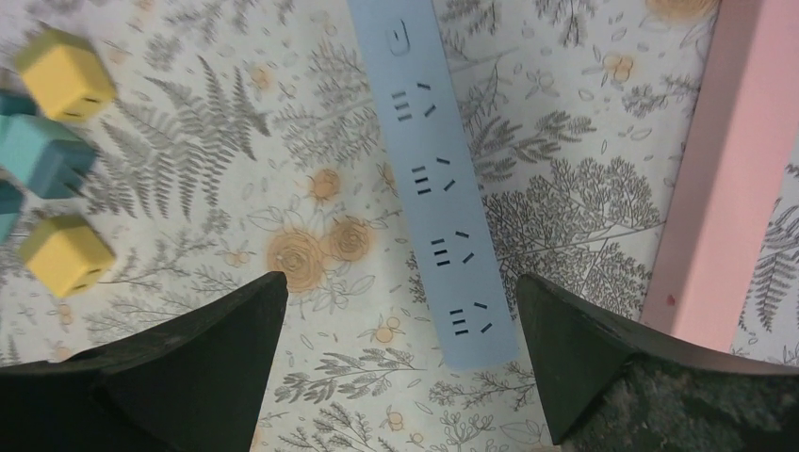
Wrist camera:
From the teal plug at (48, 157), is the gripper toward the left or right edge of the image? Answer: Right
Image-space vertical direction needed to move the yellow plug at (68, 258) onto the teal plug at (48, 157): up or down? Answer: Up
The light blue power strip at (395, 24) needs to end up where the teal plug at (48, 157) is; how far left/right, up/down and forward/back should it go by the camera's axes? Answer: 9.1 inches left / 2.5 inches down / 1.8 inches forward
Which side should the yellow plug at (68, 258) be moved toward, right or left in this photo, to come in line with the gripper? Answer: Right
